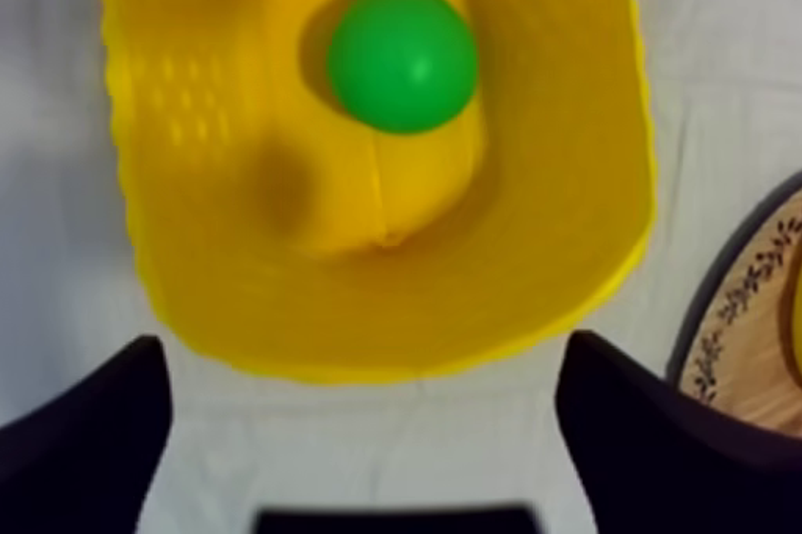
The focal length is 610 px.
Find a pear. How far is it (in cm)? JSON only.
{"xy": [401, 60], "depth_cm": 23.0}
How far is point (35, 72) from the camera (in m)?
0.291
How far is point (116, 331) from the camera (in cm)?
32.0
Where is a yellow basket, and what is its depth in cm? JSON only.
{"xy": [223, 182], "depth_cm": 27.9}
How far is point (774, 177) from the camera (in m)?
0.317
